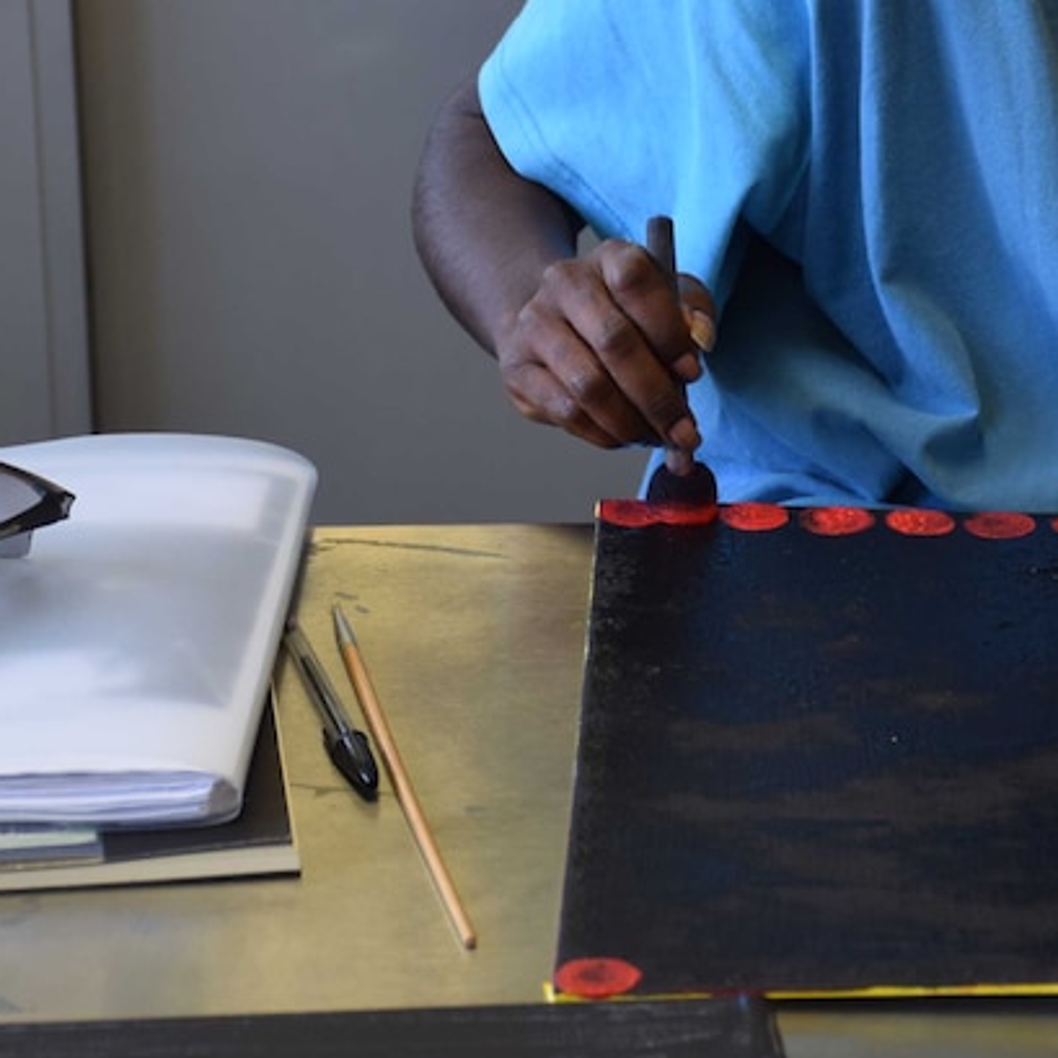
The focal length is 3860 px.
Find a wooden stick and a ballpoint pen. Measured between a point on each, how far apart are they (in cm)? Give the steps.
Wooden stick: pixel (402, 782), depth ≈ 137.0 cm
Ballpoint pen: pixel (332, 717), depth ≈ 141.7 cm
Gap in the image plane ≈ 3.6 cm
Depth gap = 141.7 - 137.0 = 4.7 cm
Straight-line distance = sqrt(gap in the image plane^2 + depth gap^2) = sqrt(3.6^2 + 4.7^2) = 5.9 cm
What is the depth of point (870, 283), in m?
1.72
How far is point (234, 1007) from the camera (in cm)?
123.5
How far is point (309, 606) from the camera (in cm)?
152.2
